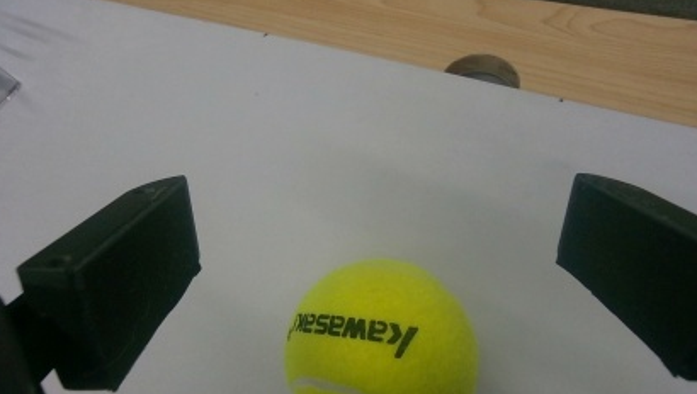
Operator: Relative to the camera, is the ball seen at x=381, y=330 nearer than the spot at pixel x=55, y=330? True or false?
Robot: false
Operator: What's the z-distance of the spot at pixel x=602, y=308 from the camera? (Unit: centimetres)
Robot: 15.4cm
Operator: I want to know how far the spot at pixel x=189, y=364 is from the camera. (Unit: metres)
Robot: 0.178m
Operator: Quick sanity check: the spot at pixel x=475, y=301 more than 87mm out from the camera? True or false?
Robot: true
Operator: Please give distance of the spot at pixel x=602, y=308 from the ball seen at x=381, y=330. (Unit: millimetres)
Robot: 109mm
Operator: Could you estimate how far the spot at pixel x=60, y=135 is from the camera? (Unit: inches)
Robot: 10.5in
